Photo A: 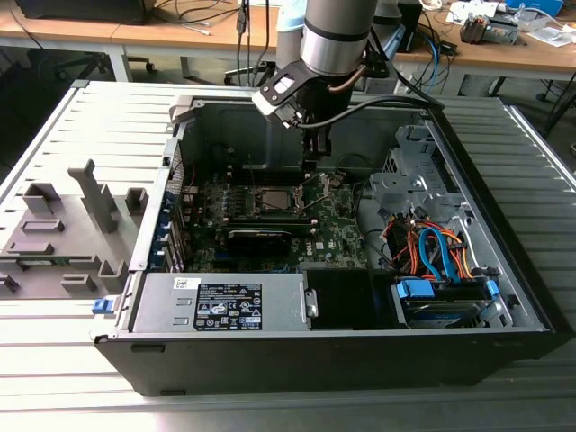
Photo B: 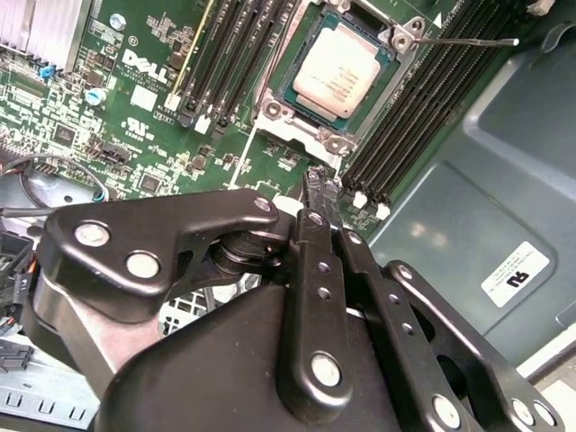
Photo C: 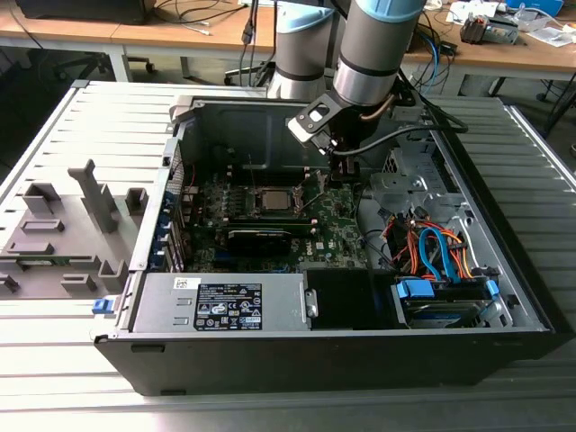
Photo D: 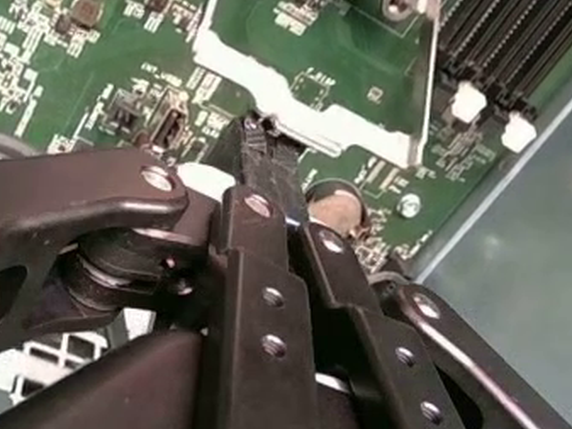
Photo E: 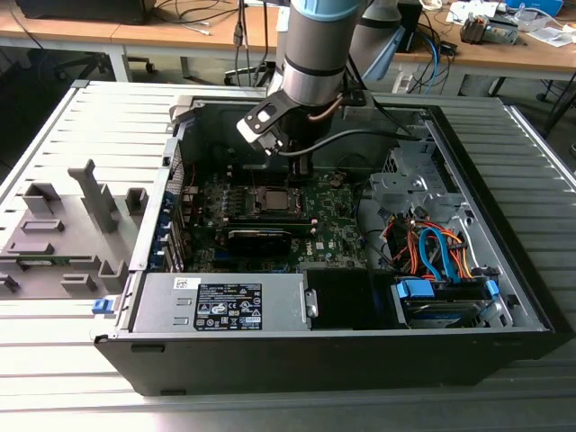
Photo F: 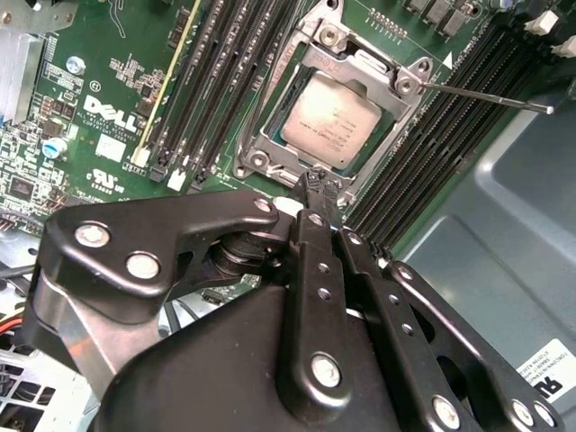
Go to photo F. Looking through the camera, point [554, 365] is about 0.132 metres away.
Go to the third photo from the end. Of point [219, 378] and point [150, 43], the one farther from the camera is point [150, 43].
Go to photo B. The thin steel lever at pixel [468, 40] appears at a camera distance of 0.165 metres.
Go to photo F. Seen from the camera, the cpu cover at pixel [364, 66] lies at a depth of 0.167 metres.
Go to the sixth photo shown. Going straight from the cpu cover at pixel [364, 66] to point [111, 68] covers 0.120 metres.
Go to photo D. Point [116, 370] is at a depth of 0.077 metres.
